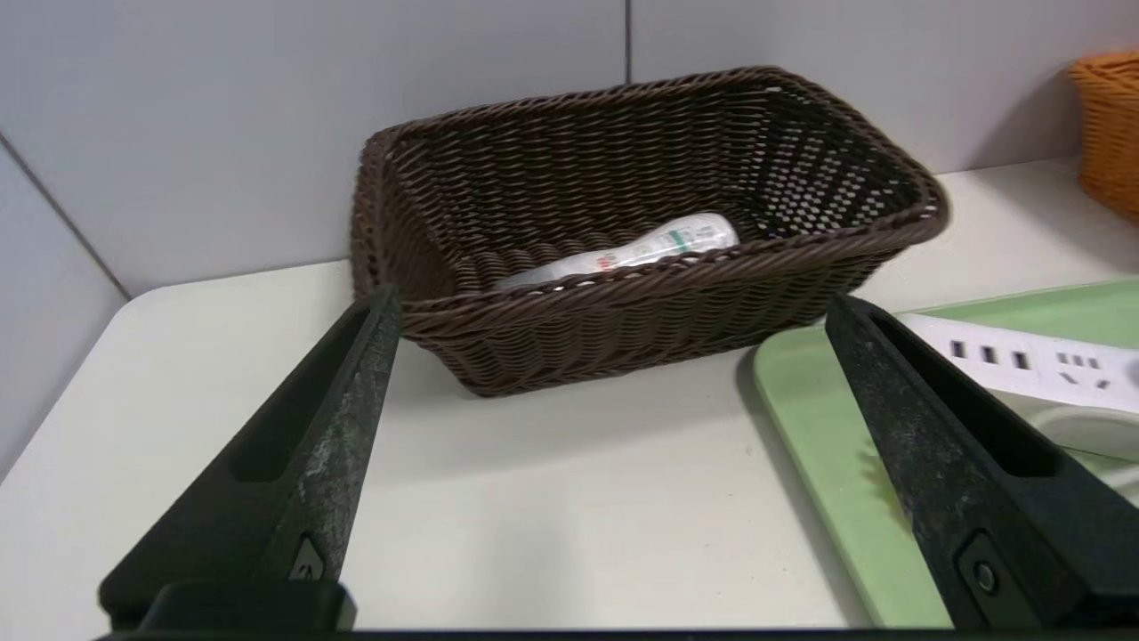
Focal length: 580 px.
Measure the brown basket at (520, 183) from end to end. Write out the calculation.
Actual span ≈ 29.6 cm
Edges: (354, 273), (930, 177)
Span in pixels = √((930 − 354)² + (273 − 177)²) = 584 px
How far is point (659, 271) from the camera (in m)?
0.259
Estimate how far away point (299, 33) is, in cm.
34.5
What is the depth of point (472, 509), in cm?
28.8
